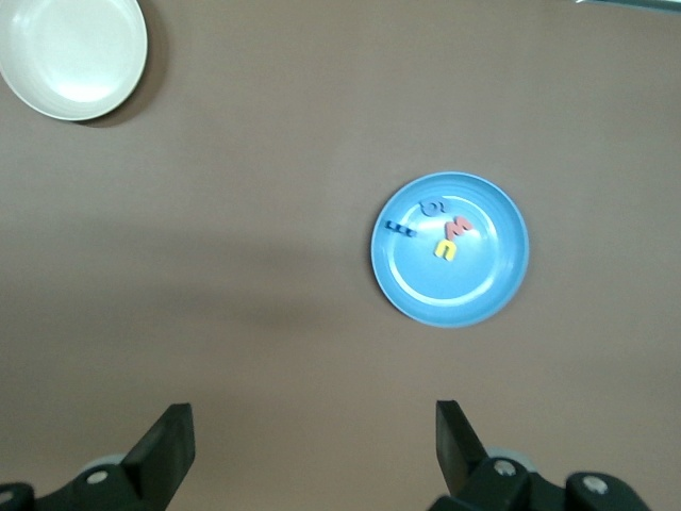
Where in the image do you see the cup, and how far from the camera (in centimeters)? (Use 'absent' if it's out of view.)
absent
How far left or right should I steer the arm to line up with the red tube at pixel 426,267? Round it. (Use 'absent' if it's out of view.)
absent
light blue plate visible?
Yep
